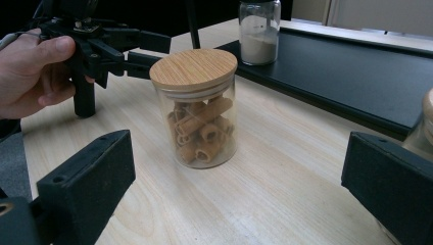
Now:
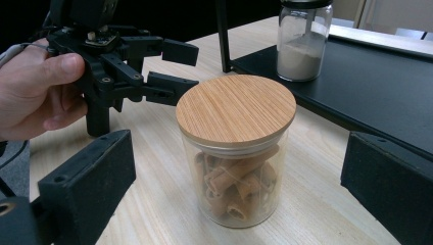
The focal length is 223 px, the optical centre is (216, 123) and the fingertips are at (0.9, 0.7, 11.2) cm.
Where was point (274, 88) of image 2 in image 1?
[223, 54]
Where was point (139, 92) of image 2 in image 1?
[121, 67]
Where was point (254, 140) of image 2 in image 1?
[204, 82]
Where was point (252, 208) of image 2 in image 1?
[214, 150]
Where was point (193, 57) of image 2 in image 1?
[167, 46]
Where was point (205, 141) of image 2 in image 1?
[170, 86]
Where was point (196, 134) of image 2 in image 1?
[163, 82]
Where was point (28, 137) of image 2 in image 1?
[22, 114]
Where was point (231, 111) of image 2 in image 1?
[190, 69]
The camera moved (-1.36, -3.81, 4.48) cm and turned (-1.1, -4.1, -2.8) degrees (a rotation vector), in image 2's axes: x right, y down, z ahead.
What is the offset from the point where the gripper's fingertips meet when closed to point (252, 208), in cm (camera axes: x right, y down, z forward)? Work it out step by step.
Match in image 1: (214, 150)
Lens distortion: small
Without the rotation = (214, 150) rotated by (1.1, 4.1, 2.8) degrees = (229, 146)
Parallax in y = 146 - 208 = -62 px
Pixels from centre = 146 - 123 = 23 px
Depth = (focal length * move down - pixels from centre * move ahead) / parallax = (223 * (-3.81) - 23 * 4.48) / (-62) = (-849.63 - 103.04) / (-62) = -952.67 / (-62) = 15.4 cm
Right of the camera = (x - centre x) * depth / focal length = (252 - 216) * 15.4 / 223 = 2.5 cm
Down from the camera = (y - centre y) * depth / focal length = (208 - 123) * 15.4 / 223 = 5.9 cm
From the fingertips = (right, down, depth) - fingertips = (2.5, 5.9, 15.4) - (0.9, 0.7, 11.2) = (1.6, 5.2, 4.2) cm
If I closed now, would that point be between the fingertips? no
